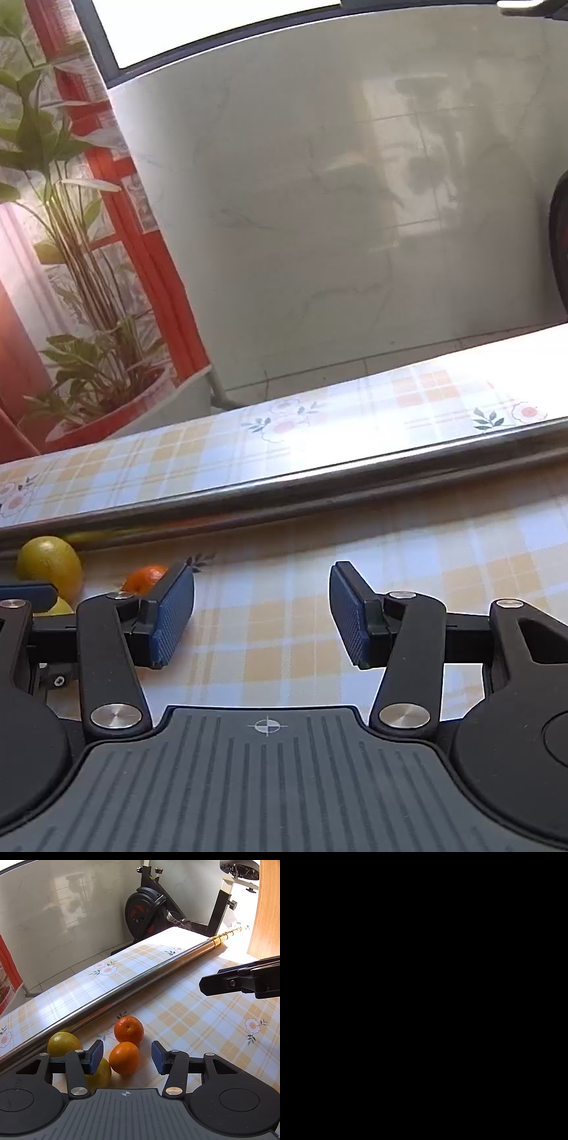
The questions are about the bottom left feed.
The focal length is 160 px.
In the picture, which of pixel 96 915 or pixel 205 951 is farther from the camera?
pixel 96 915

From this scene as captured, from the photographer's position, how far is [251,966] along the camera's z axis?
150 mm

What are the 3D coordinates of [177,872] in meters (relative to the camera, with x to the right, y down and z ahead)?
(0.313, -0.987, 0.937)

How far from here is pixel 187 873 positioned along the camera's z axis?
2.917 ft

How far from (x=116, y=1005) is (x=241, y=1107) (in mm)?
231

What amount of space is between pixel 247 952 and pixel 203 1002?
0.314 metres

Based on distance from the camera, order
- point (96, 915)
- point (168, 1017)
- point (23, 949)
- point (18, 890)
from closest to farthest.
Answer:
point (168, 1017), point (18, 890), point (23, 949), point (96, 915)

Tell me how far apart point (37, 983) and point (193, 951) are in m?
1.266

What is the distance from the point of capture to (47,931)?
1.006 m

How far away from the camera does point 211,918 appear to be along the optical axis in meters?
0.731

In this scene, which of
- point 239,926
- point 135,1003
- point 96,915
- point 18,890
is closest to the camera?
point 135,1003

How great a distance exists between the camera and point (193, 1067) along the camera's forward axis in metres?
0.090

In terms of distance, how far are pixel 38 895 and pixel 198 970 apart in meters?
1.175

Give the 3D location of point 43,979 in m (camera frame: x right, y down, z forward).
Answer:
(-0.804, -0.183, 1.172)

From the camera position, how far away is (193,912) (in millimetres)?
1061

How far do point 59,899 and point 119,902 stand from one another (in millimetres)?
546

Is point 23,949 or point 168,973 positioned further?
point 23,949

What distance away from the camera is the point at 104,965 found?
372 millimetres

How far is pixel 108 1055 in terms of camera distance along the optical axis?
205 mm

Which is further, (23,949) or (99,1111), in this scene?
(23,949)

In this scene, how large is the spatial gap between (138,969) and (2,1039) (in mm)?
322

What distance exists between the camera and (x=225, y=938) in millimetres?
416

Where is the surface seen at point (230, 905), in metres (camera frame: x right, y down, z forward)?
(0.458, -0.467, 0.602)
